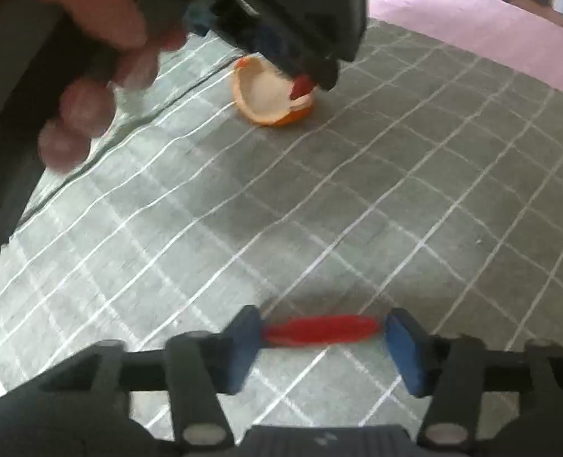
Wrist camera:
> For this image, determine the depth of the cupped orange peel @ (265, 95).
Approximately 24.5 cm.
> Give me the range from the camera to the spot at pixel (223, 314).
Approximately 17.6 cm.
> I need to know if the spot at pixel (512, 212) is closer than 30 cm to the camera. Yes or no?
Yes.
